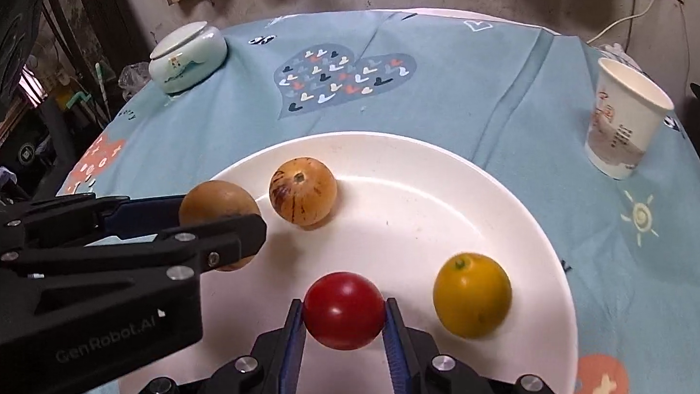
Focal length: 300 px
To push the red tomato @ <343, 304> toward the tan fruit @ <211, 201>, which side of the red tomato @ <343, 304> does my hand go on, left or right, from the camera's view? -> Right.
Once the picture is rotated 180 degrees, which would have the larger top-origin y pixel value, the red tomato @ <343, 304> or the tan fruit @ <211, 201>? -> The tan fruit.
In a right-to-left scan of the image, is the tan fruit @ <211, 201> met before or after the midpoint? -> After.
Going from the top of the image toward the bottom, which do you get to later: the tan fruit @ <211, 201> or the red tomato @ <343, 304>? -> The red tomato.
